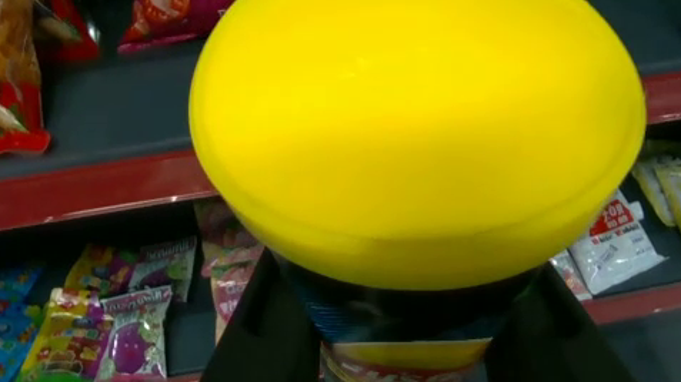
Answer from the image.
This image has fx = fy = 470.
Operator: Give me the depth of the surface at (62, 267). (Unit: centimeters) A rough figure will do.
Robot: Looks like 82 centimeters.
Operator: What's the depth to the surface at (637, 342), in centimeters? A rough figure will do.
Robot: The camera is 102 centimeters from the surface at (637, 342).
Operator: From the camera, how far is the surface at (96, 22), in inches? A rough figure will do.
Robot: About 21 inches from the camera.
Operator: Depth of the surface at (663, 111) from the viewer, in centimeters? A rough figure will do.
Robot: Somewhere near 38 centimeters.
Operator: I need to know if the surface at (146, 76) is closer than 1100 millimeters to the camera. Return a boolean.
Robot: True
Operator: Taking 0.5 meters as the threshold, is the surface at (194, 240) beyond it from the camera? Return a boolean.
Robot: True
